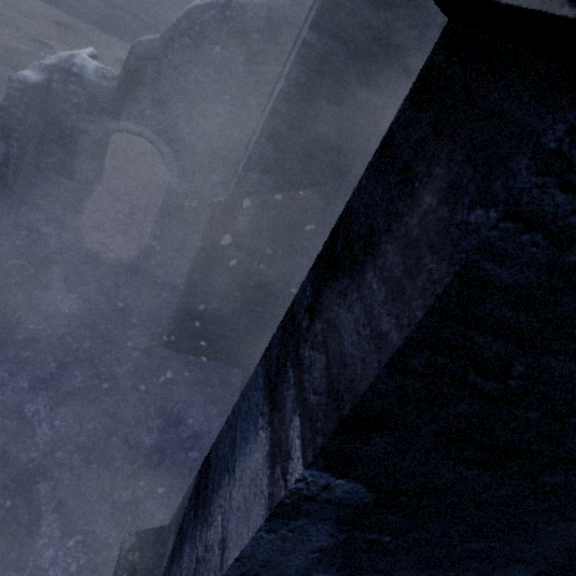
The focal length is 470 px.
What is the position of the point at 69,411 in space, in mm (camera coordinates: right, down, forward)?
(-2322, 1341, 5288)

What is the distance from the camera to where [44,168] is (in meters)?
8.72

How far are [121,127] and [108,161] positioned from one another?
1.89 m

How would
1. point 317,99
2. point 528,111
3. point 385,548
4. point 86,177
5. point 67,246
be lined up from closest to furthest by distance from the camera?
point 528,111 < point 385,548 < point 317,99 < point 67,246 < point 86,177

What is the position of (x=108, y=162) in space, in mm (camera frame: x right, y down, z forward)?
(-3594, -2529, 9980)

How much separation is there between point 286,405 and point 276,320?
4.67 metres

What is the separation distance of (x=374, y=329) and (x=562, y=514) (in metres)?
0.81

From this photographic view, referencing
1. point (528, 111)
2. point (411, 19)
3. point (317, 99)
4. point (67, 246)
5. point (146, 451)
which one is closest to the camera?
point (528, 111)

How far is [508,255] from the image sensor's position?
2.30 feet

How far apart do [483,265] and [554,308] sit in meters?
0.17

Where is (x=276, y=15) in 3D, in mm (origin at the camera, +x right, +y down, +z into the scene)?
(-147, -4150, 7310)

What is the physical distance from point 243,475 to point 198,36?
7.65 meters

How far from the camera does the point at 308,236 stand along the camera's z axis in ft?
18.4

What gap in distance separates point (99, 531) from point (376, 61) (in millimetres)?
5101

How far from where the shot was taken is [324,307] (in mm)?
1228

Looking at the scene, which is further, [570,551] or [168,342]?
[168,342]

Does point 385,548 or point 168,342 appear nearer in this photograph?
point 385,548

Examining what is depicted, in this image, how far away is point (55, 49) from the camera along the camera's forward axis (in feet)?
45.2

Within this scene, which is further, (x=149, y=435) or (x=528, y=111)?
(x=149, y=435)

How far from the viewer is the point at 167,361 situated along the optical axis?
640 cm

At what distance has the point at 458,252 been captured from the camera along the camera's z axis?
0.73m

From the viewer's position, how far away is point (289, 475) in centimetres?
109

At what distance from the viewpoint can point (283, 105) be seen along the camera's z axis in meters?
4.74
